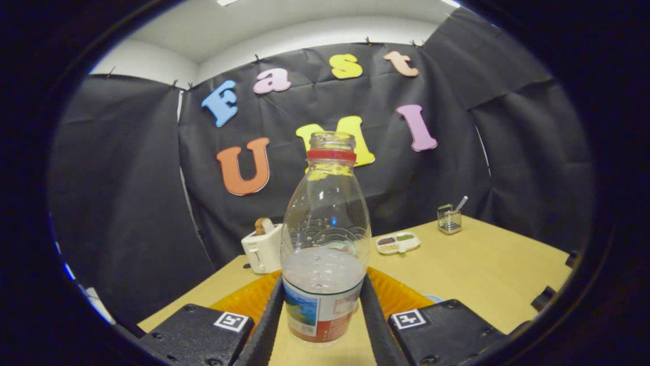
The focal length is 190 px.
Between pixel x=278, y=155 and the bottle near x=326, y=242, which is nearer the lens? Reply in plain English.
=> Between the bottle near x=326, y=242 and pixel x=278, y=155, the one more in the foreground is the bottle near x=326, y=242.
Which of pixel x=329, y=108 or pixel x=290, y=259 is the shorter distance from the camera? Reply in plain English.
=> Of the two, pixel x=329, y=108 and pixel x=290, y=259, the one nearest the camera is pixel x=290, y=259.
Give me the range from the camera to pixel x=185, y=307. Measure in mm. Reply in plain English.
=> Pixel x=185, y=307 is at a depth of 52 mm.
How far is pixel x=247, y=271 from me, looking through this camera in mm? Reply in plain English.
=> Judging by eye, pixel x=247, y=271 is 632 mm from the camera.
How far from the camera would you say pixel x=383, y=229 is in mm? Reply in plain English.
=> Pixel x=383, y=229 lies at roughly 858 mm from the camera.
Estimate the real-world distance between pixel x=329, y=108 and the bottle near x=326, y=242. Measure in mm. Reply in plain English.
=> The segment joining pixel x=329, y=108 and the bottle near x=326, y=242 has a length of 1005 mm.
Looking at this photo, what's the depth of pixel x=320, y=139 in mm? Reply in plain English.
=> The z-distance from the camera to pixel x=320, y=139 is 107 mm.
